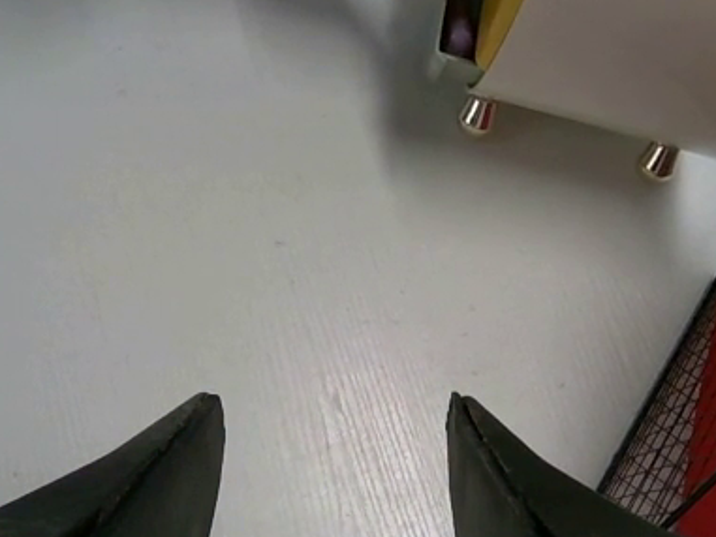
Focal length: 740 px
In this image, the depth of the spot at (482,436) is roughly 4.6 in.
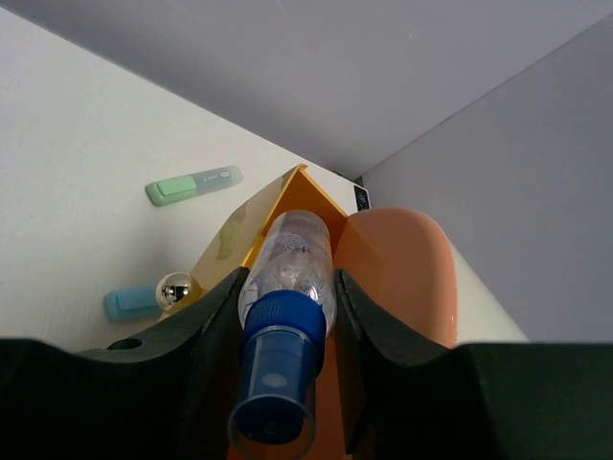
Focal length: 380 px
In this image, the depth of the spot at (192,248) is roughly 14.6 in.
